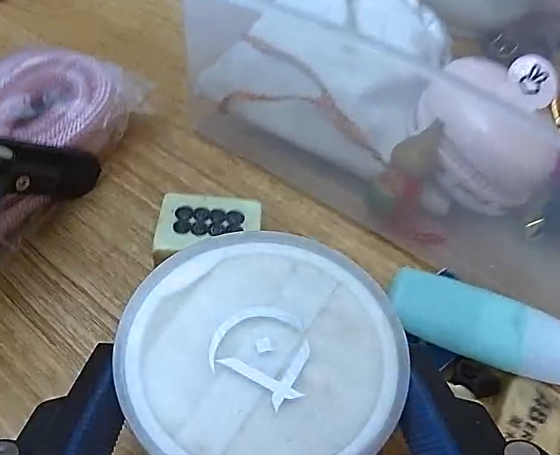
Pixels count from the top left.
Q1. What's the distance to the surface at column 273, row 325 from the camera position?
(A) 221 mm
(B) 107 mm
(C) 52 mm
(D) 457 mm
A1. B

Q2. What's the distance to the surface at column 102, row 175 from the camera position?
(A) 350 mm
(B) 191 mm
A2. B

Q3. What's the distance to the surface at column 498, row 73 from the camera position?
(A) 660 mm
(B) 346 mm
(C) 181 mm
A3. C

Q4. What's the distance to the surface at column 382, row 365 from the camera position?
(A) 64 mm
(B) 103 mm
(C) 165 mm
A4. B

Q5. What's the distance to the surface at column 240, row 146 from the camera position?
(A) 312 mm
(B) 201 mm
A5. B

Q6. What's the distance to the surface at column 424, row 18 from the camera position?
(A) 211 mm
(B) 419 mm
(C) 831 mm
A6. A

